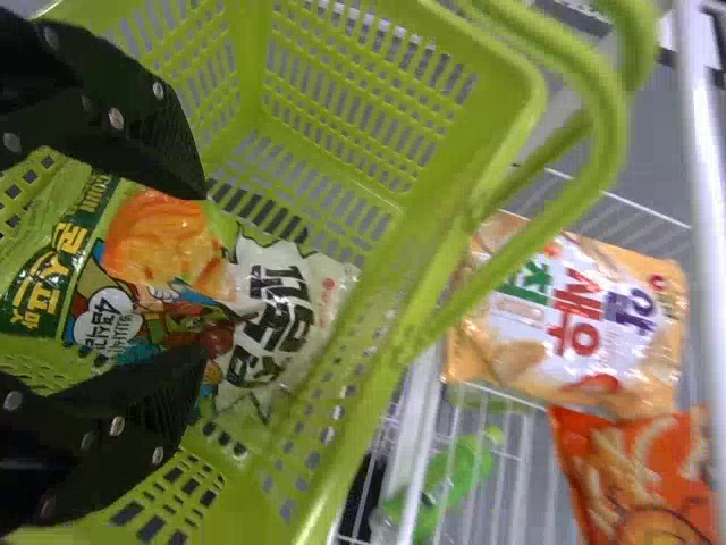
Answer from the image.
Q1. What's the camera depth reading for the spot at (x=120, y=471) in centimetres? Number only.
A1. 11.1

Q2. What's the camera depth reading for the spot at (x=134, y=266) in centimetres? Number only.
A2. 26.1

Q3. What's the camera depth reading for the spot at (x=160, y=63) in centimetres? Number only.
A3. 29.7

Q4. What's the camera depth reading for the spot at (x=318, y=239) in centimetres? Number only.
A4. 43.5

Q5. What's the camera depth reading for the spot at (x=174, y=299) in centimetres? Number only.
A5. 27.4

Q6. What's the camera depth reading for the spot at (x=227, y=240) in centimetres? Number only.
A6. 30.2

Q7. Please report the distance between the lens and the spot at (x=540, y=48). (Unit: centimetres) Number only.
A7. 11.8

